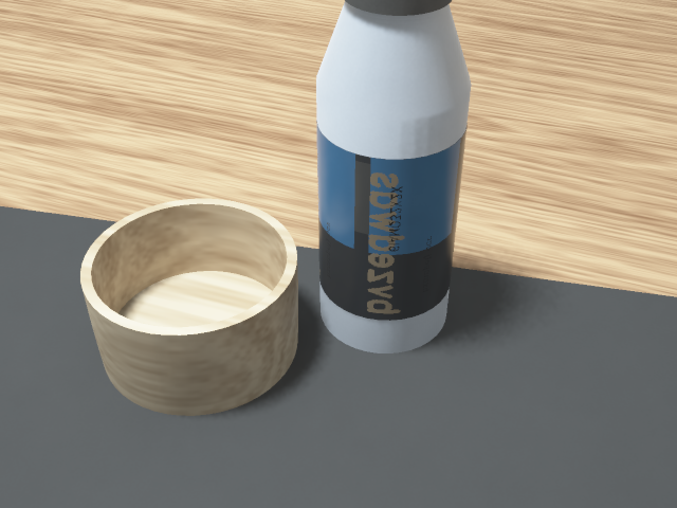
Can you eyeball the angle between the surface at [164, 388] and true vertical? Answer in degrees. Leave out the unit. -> 2
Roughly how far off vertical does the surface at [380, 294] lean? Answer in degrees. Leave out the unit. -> 0
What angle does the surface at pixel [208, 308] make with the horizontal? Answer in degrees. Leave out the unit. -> 0
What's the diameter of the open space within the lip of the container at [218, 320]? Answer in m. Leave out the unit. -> 0.060
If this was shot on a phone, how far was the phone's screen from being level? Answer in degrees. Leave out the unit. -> 51
